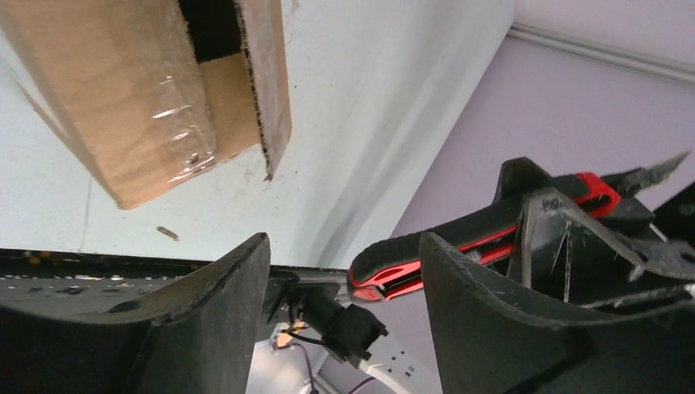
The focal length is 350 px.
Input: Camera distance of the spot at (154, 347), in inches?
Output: 2.4 inches
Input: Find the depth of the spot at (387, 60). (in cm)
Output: 47.8 centimeters
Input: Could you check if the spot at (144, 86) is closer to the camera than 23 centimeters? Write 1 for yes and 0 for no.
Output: 1
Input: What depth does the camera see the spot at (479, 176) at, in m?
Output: 0.859 meters
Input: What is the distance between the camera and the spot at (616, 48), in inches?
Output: 30.3 inches
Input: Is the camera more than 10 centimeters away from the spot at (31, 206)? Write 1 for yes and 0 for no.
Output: 1
